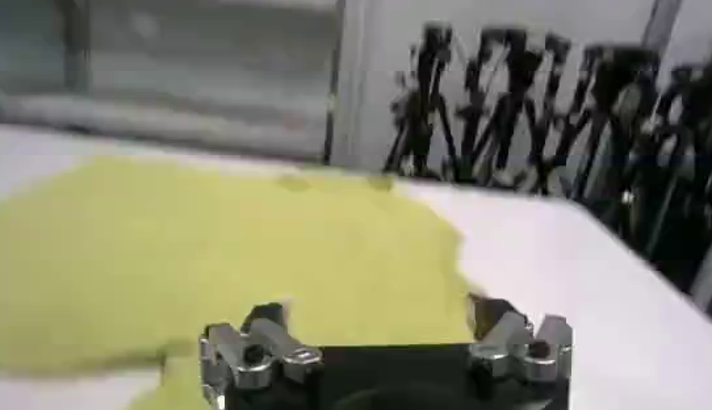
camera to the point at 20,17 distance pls 1.287 metres.
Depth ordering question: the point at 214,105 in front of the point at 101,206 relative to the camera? No.
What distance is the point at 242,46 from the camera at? 1.481 metres.
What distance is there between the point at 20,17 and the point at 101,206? 1.255 metres.
